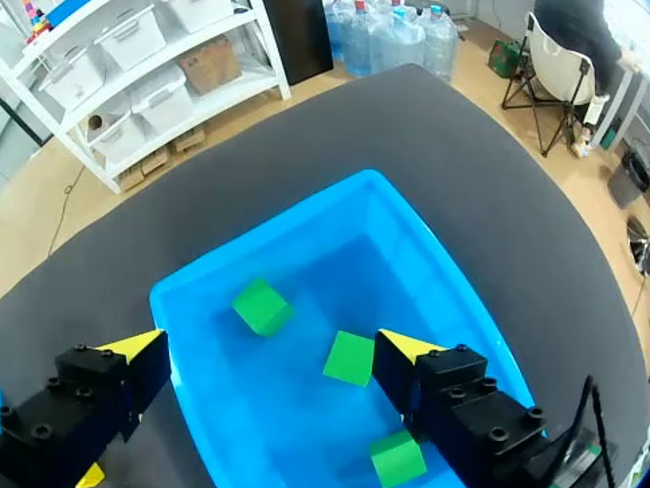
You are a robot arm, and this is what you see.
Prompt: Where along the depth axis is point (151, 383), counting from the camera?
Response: 8.3 cm.

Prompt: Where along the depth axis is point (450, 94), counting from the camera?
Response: 30.4 cm.

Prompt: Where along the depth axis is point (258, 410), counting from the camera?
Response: 17.7 cm.

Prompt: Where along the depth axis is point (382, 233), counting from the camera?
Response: 20.1 cm.

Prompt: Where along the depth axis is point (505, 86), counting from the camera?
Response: 132.8 cm.

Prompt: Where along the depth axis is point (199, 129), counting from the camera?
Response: 132.6 cm.

